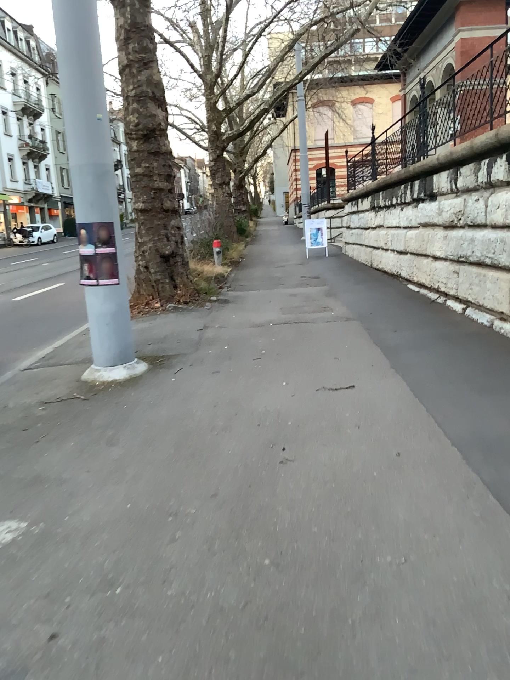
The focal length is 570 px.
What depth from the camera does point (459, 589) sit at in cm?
219

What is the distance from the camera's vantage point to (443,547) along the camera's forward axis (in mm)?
2469

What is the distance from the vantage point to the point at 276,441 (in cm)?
374

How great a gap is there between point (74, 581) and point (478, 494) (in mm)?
1994

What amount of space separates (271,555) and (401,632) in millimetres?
689

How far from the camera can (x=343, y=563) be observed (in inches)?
95.4

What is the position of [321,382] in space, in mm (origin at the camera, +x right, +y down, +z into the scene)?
(576, 427, 4832)

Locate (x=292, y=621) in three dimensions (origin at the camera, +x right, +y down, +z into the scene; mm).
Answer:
(142, 1075, 2105)

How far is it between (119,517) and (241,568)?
0.83 m

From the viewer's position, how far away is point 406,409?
412 cm

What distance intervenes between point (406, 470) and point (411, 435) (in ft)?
1.63

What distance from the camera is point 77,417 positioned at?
14.9 feet

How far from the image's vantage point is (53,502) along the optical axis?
320cm

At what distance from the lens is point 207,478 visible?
331 cm

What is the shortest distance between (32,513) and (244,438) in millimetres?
1387

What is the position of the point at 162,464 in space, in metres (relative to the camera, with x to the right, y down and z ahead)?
(-0.57, 0.83, 3.54)

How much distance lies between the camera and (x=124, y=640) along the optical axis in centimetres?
209

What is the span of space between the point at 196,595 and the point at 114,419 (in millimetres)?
2297
